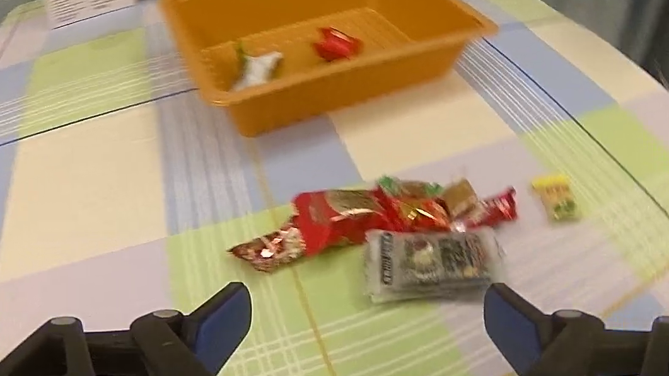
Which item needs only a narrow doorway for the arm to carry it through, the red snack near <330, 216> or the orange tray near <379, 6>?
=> The red snack.
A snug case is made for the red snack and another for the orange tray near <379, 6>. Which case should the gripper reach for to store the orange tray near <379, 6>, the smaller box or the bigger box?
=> The bigger box.
